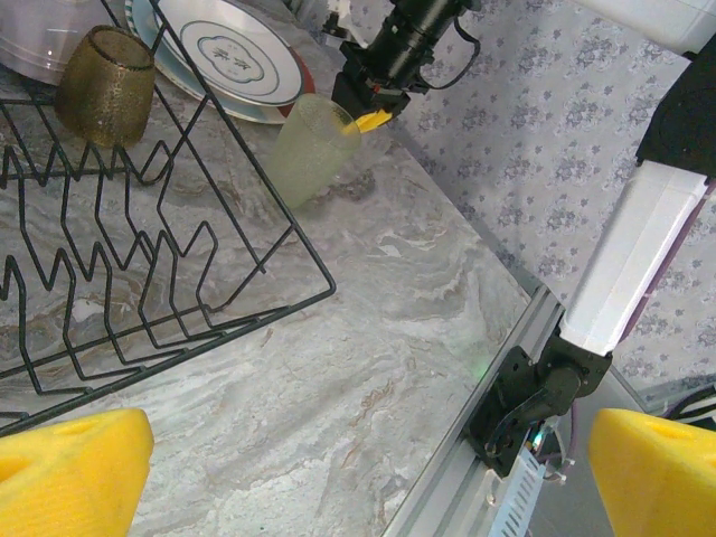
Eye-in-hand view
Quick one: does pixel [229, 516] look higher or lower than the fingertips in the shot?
lower
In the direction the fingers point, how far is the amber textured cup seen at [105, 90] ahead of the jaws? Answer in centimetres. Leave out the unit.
30.8
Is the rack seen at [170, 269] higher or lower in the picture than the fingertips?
higher
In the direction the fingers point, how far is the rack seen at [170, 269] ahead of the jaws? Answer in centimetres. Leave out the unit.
28.4
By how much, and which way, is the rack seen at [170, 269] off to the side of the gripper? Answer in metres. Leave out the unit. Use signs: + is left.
0.178
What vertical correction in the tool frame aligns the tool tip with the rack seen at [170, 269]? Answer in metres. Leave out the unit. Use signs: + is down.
0.098
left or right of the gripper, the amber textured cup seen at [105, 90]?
left
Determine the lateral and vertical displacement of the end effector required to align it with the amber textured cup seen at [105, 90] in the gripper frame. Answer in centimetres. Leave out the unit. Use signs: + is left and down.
21.3, -5.1
